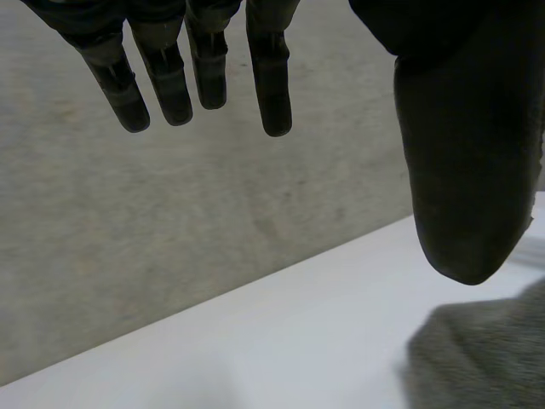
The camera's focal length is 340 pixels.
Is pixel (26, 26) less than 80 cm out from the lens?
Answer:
yes
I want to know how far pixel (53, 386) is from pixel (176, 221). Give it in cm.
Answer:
Looks like 32.3 cm.
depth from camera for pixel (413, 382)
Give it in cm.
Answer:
Approximately 37.5 cm.
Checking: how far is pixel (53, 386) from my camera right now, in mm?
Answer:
It's 521 mm away.
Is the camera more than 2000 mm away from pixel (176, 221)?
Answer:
no
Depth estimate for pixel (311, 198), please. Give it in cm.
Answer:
I'd estimate 73.8 cm.
